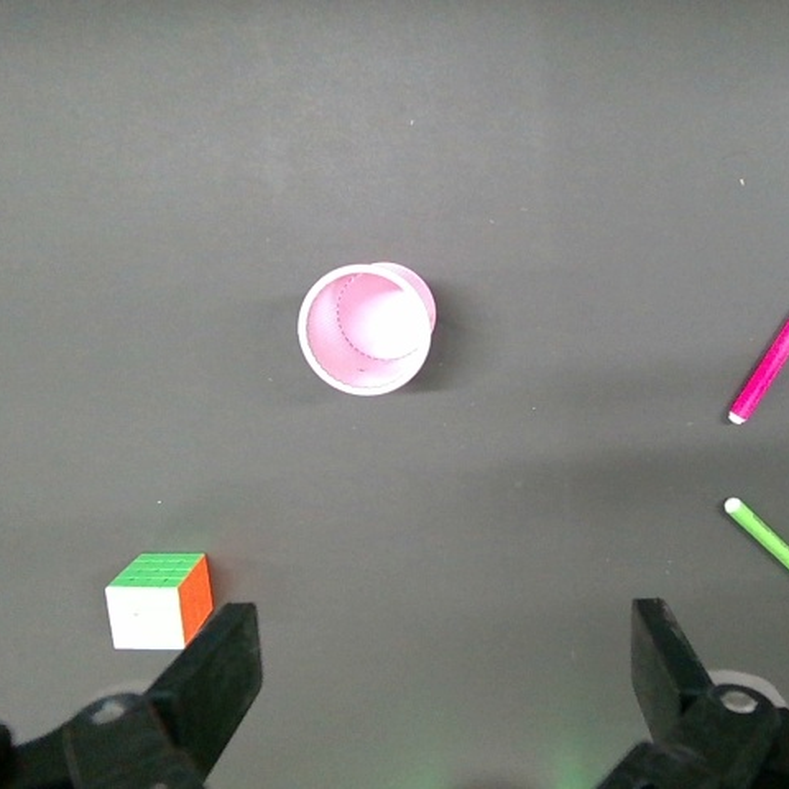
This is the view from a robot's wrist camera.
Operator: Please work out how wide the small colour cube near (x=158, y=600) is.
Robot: About 3.5 inches
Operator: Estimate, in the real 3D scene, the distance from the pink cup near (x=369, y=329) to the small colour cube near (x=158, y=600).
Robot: About 11.4 inches
